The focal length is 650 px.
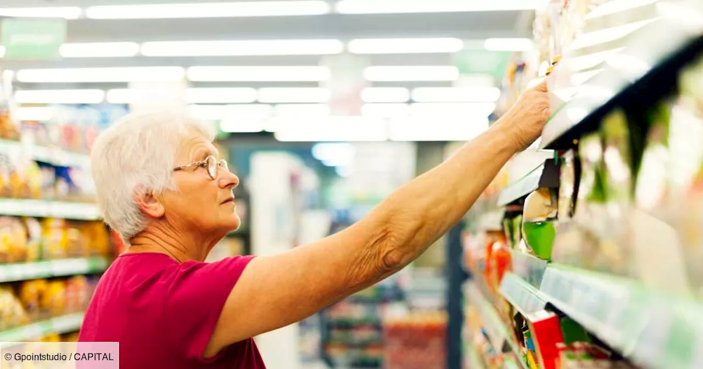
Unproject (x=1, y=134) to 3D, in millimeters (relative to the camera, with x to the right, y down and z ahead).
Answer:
(-1886, -271, 3494)

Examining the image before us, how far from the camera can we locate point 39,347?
2.02 metres

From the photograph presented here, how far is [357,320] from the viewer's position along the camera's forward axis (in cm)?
724

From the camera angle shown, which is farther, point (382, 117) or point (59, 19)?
point (382, 117)

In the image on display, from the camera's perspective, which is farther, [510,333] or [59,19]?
[59,19]

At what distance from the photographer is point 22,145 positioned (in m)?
3.70

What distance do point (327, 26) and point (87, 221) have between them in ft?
17.2

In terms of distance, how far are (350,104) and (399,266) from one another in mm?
6789

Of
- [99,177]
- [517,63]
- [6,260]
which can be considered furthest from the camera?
[6,260]

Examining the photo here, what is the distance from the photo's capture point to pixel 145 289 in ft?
4.74

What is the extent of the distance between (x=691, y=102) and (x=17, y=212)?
358 cm

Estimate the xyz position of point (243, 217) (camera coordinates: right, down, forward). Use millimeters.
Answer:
(-1090, 328, 6520)

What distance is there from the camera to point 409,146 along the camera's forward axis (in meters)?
7.67

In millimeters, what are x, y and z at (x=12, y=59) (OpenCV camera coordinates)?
(-2344, -865, 4492)

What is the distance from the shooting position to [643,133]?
3.18 ft

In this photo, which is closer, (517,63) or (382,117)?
(517,63)

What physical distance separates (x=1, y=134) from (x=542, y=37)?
2.92 m

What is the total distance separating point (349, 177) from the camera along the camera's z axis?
812 centimetres

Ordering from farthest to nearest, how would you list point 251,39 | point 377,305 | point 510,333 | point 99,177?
1. point 251,39
2. point 377,305
3. point 510,333
4. point 99,177

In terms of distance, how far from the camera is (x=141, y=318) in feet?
4.65

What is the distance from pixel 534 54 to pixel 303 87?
10.3 metres

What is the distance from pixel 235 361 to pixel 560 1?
122 centimetres

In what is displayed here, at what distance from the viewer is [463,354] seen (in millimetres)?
5566
